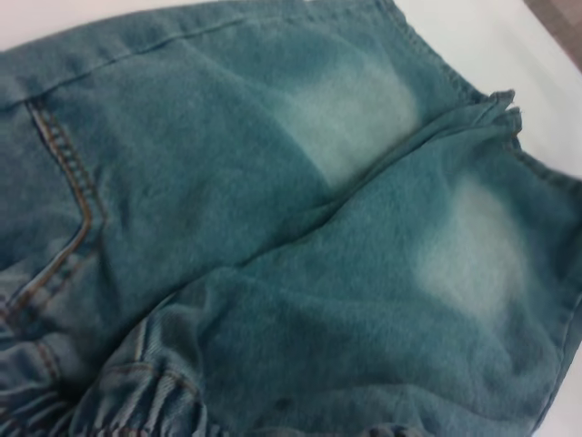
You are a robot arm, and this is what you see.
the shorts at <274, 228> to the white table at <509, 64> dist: 45.2 cm
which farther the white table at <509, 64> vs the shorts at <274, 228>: the white table
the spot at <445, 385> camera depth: 29.9 cm
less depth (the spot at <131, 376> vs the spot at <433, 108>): the spot at <131, 376>
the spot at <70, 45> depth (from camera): 26.7 cm
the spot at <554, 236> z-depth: 45.3 cm
